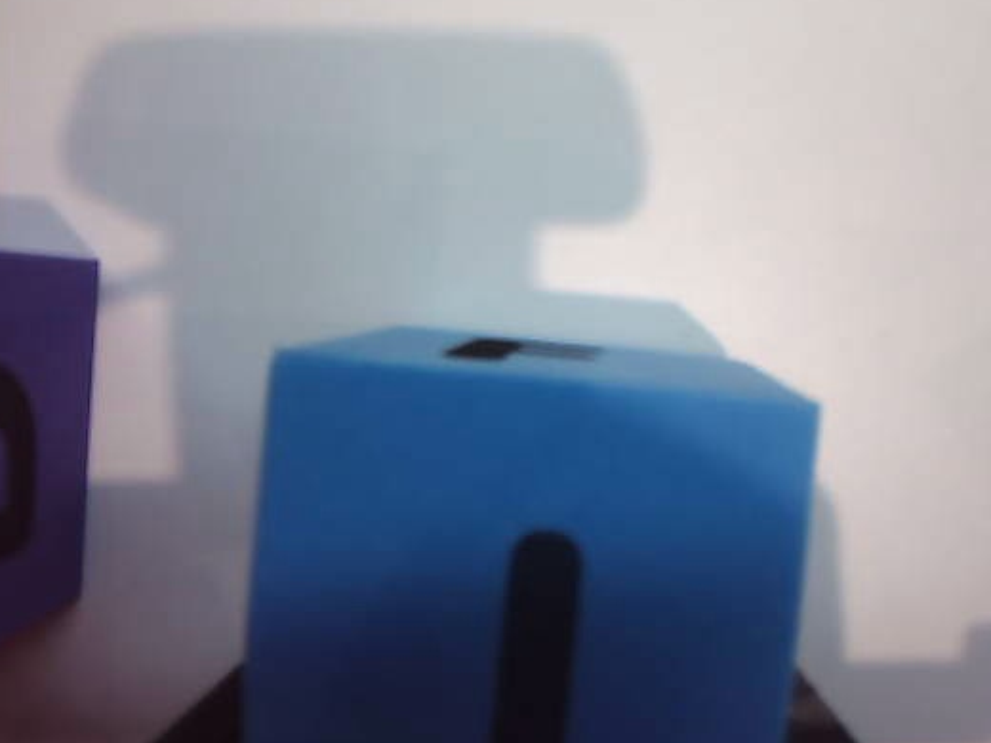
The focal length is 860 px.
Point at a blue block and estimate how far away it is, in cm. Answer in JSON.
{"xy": [532, 545], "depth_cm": 8.1}
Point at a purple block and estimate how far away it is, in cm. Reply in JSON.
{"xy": [42, 277], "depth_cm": 11.5}
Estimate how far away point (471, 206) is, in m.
0.13
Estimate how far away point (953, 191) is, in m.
0.13
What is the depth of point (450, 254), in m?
0.13
